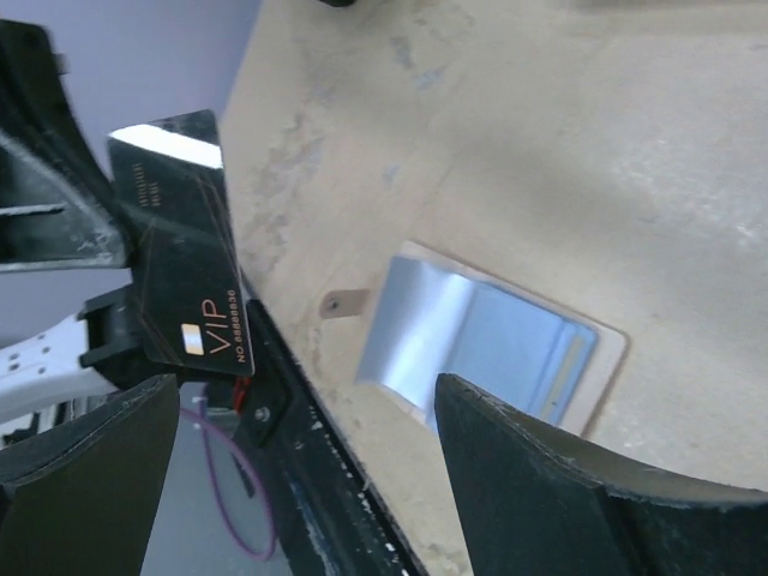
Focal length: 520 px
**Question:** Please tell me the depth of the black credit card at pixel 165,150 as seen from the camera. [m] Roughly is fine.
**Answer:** 0.17 m, roughly.

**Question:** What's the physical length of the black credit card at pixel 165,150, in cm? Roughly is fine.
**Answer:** Somewhere around 8 cm.

